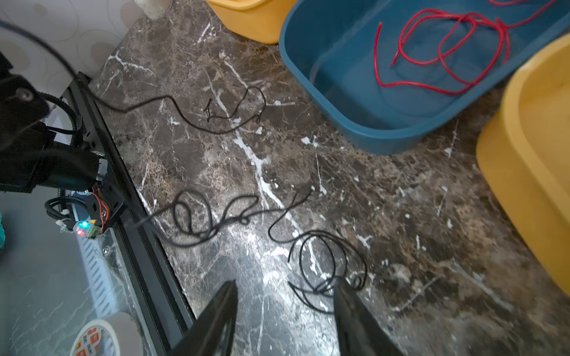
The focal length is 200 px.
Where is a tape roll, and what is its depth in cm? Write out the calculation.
Position in the image: (117, 325)
Opposite edges: (78, 334), (139, 334)
Apparent size = 139 − 78 = 61 px
Actual size ≈ 7.5 cm
Distance from the camera = focal length × actual size ÷ apparent size = 200 × 7.5 ÷ 61 = 24.6 cm
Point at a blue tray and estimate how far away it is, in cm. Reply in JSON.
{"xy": [384, 119], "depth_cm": 19.3}
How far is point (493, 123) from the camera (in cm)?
13.0
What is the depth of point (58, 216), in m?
0.313
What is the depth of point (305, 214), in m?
0.202
